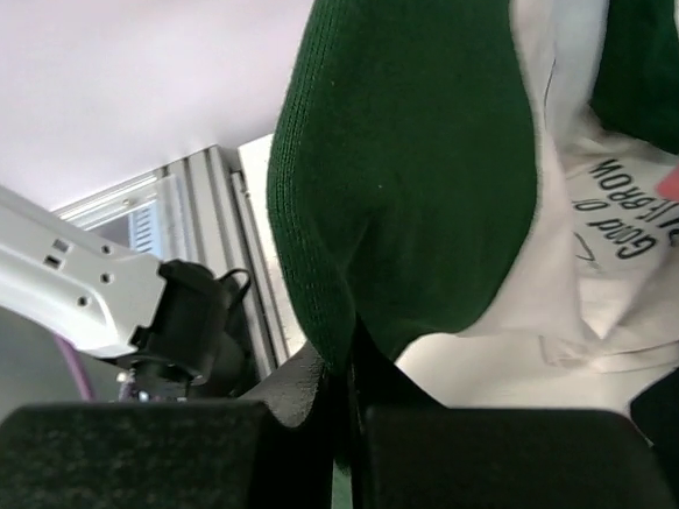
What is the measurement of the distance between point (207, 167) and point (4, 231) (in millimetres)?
366

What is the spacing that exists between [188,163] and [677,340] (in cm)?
55.3

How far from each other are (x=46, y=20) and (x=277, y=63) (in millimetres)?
227

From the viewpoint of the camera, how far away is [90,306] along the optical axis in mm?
257

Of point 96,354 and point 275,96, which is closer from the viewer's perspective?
point 96,354

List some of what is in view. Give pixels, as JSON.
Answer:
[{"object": "green sleeve", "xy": [401, 183]}]

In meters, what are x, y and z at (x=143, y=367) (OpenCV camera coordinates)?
(-0.125, 0.072, 0.291)

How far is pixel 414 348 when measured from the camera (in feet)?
1.287

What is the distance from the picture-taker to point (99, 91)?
1.625 ft

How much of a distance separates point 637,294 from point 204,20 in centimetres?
47.4

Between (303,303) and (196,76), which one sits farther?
(196,76)

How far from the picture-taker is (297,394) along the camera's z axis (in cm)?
8.4

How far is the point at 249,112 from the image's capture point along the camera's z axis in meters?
0.572

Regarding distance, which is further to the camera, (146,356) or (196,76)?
(196,76)

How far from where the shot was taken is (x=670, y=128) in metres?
0.395

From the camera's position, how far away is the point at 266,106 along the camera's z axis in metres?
0.572

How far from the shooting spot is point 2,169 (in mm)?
529

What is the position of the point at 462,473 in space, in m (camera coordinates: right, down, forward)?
(0.009, 0.015, 0.030)
